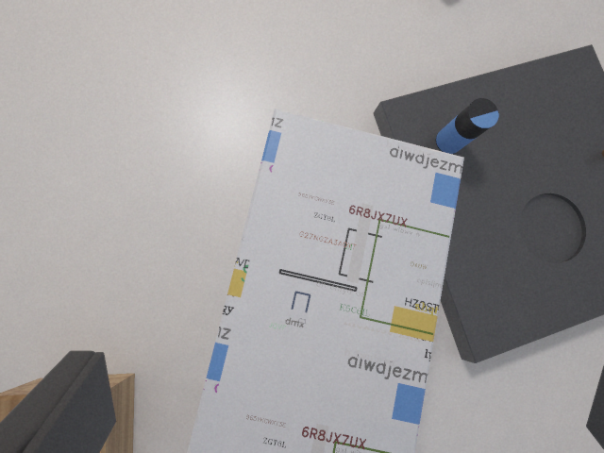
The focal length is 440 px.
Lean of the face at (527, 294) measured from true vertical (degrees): 90
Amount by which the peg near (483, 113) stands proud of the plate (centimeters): 3.6
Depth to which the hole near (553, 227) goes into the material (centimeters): 0.3
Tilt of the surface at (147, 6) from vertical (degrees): 90
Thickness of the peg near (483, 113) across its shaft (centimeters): 1.4
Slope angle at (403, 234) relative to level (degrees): 0
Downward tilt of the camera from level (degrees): 79
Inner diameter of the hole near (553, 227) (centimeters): 3.7
